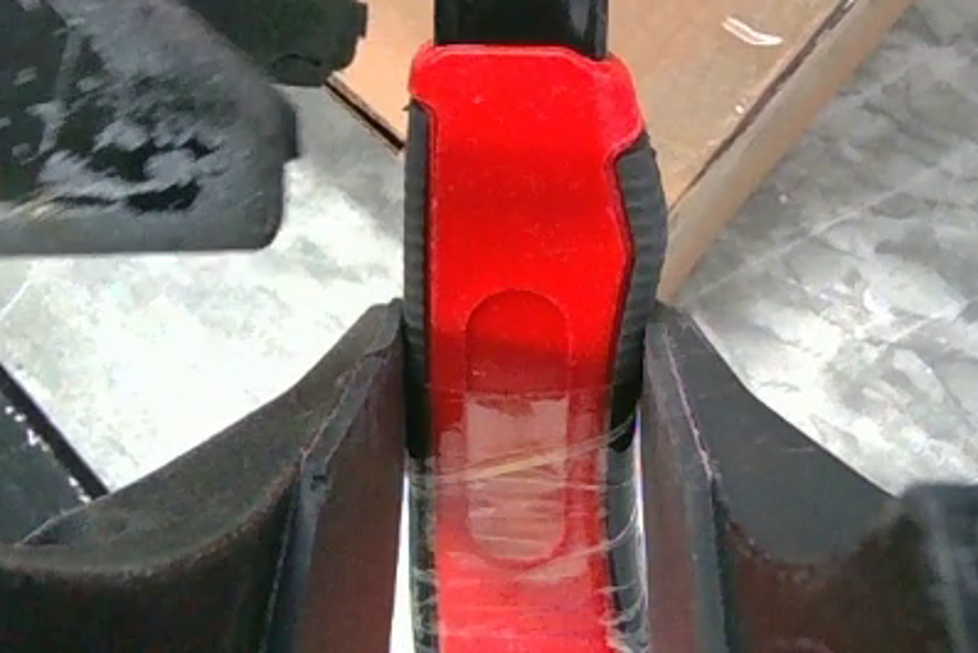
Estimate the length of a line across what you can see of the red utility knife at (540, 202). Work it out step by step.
Real size ≈ 3.0 cm
Opposite edges: (407, 202), (663, 202)
Apparent size = 663 − 407 = 256 px
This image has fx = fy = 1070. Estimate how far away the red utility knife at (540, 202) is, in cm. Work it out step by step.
Distance = focal length × real size ÷ apparent size = 1070 × 3.0 ÷ 256 = 12.5 cm
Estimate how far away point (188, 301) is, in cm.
34.8
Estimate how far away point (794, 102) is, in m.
0.27
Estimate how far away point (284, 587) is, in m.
0.08
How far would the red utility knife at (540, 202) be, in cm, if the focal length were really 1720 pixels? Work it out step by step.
Distance = focal length × real size ÷ apparent size = 1720 × 3.0 ÷ 256 = 20.2 cm
